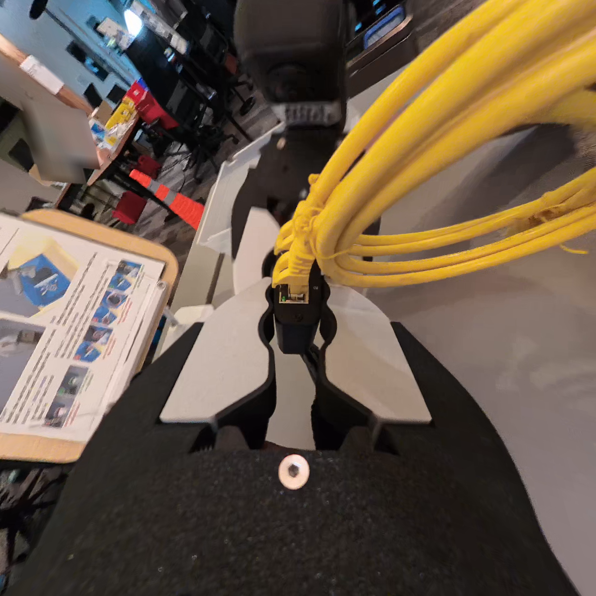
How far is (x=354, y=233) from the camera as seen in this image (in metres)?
0.08

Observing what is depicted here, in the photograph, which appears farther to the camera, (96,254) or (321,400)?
(96,254)

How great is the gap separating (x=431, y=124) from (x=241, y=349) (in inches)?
2.95

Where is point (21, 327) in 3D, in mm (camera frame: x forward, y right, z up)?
(348, -384, -41)

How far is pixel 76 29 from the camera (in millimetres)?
4401

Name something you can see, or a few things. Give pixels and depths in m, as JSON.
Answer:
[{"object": "black switch", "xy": [295, 314], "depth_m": 0.113}, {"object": "grey table", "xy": [483, 354], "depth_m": 0.239}]

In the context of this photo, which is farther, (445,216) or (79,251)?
(79,251)

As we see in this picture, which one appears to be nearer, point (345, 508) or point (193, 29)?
point (345, 508)

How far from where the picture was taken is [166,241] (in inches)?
110.18

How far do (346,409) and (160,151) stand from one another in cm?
565.2

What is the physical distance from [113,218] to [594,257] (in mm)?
6058

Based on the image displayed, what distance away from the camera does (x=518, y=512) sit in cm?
4.7

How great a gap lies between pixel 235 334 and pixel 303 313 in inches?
1.39

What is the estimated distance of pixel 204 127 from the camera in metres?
3.02

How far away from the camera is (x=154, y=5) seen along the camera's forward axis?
2189 millimetres

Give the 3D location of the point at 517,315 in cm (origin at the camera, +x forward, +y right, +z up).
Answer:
(23.5, 20.7, -1.6)

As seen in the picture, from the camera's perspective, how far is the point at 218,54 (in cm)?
281.2

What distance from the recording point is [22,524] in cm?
185.8
